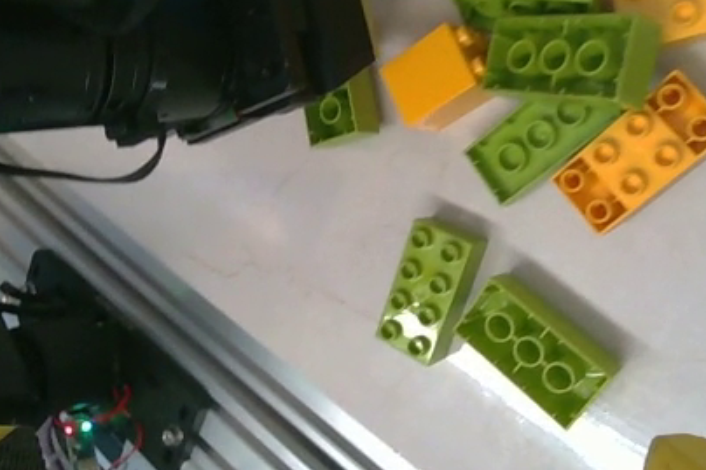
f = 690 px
**Question:** After a 180-degree roll of the camera about its lens axis, is the orange-yellow brick at 432,79 pictured to the right or left of the orange lego at 661,140?
**Answer:** right

**Question:** Suppose a detector swapped the horizontal pixel positions of the orange-yellow brick at 432,79 and the orange lego at 661,140, with x growing rightward. Would the x-value it gives the orange lego at 661,140 be too large or too small?
**Answer:** too small

